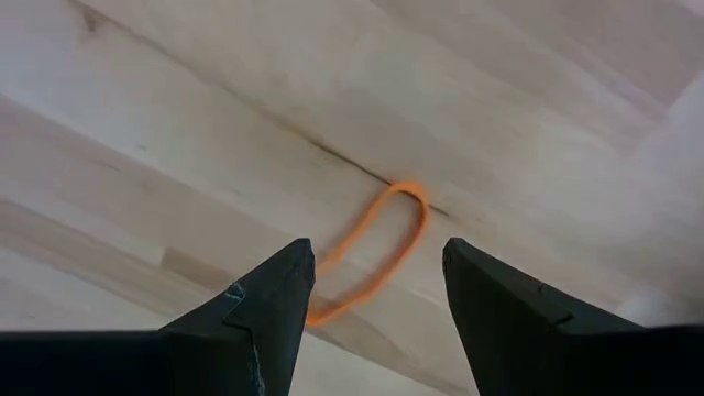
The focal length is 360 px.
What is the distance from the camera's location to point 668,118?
12.3 centimetres

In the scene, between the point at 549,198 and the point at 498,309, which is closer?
the point at 498,309

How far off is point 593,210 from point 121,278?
21.0 cm

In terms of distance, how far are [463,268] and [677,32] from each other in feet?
0.345

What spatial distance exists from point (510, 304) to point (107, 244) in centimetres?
17.1

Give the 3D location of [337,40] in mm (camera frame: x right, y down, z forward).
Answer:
(-4, -53, 122)

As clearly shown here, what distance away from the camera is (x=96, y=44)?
0.423 ft

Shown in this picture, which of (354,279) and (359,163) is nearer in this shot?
(359,163)

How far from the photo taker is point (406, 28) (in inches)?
4.68

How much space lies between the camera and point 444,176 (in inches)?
5.43

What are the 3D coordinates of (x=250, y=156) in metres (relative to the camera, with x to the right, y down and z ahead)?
(-0.039, -0.015, 0.141)

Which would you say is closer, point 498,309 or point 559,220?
point 498,309

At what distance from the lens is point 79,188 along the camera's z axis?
15.3cm

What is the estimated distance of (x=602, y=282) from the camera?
15.1cm

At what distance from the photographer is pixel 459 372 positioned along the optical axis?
0.581 ft

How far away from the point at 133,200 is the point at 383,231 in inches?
4.24

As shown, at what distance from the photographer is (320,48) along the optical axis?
0.406ft

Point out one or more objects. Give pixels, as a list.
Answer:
- orange rubber band (380, 253)
